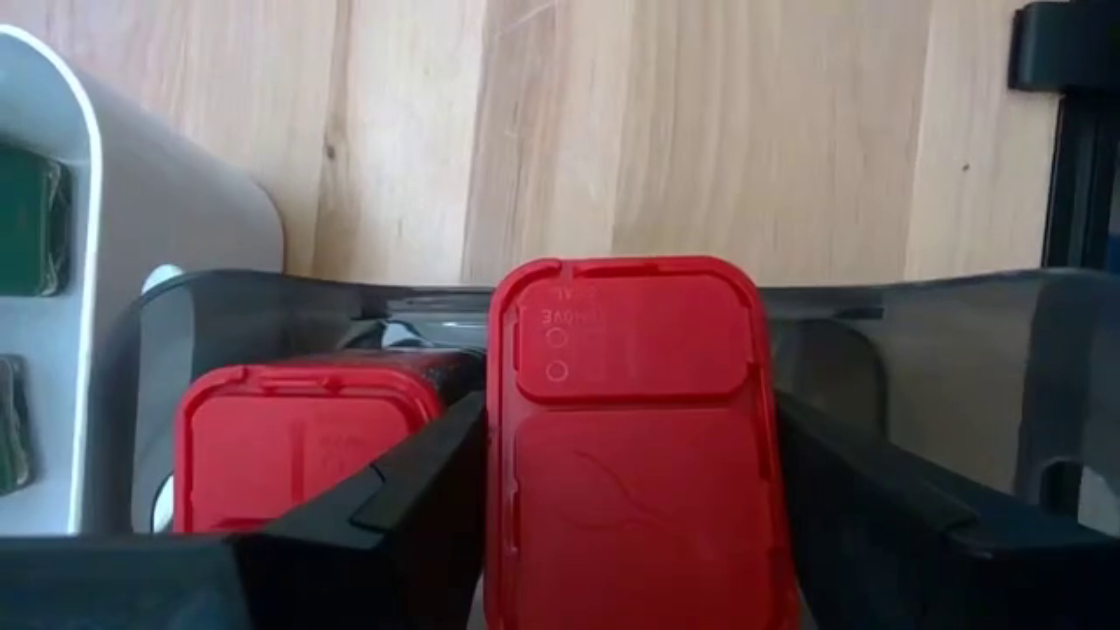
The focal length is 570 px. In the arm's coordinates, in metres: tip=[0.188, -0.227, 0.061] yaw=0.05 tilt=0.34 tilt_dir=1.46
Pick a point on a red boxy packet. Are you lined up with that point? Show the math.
Red boxy packet: pixel (632, 473)
Spot straight below the gripper: (616, 419)
Error right in the image: about -0.001 m
Error up in the image: about -0.004 m
Image right, in the arm's axes = (cos(yaw), sin(yaw)) = (cos(0.05), sin(0.05)) = (0.999, 0.050)
Image up, in the arm's axes = (-sin(yaw), cos(yaw)) = (-0.050, 0.999)
Move = error right * image right + error up * image up = -0.001 * (0.999, 0.050) + (-0.004) * (-0.050, 0.999) = (-0.001, -0.004) m
Target = tip + move = (0.188, -0.227) + (-0.001, -0.004) = (0.187, -0.231) m
Distance to move = sqrt((-0.001)^2 + (-0.004)^2) = 0.004 m
Lined up (within 0.02 m)? 0.004 < 0.02, so yes
